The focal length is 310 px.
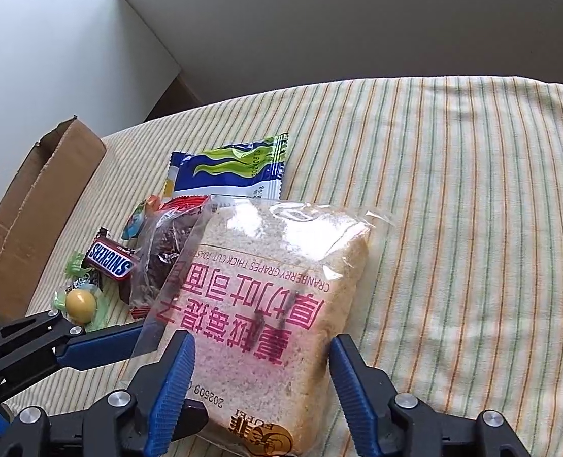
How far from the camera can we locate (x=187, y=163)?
21.3cm

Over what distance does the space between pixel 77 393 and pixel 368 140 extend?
0.891ft

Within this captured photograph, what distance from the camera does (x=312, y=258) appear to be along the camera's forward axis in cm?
12.1

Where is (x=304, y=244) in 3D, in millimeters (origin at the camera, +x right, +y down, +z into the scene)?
(9, 6, 125)

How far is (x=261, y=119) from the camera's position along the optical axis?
0.243 m

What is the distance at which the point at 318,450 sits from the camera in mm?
108

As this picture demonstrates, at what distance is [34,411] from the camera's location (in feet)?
0.171

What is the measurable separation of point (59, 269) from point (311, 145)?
0.272 meters

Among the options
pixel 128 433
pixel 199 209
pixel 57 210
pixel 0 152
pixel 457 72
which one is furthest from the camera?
pixel 457 72

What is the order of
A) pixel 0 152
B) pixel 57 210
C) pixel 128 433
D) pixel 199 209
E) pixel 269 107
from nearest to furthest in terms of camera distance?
pixel 128 433
pixel 199 209
pixel 269 107
pixel 57 210
pixel 0 152

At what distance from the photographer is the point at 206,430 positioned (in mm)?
100

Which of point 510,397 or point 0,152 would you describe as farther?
point 0,152

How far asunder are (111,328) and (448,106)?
23.9cm

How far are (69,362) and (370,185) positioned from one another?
0.606 ft

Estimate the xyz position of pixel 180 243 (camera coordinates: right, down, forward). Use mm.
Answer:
(-58, 8, 174)

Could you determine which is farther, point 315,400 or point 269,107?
point 269,107

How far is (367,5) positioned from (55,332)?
2.205 feet

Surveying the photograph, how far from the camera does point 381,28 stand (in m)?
0.516

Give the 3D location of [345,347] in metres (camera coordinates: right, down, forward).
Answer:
(0.023, 0.041, 0.101)

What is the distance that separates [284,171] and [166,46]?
2.321ft

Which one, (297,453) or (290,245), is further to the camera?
(290,245)

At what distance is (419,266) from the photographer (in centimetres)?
13.8

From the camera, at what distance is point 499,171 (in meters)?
0.143
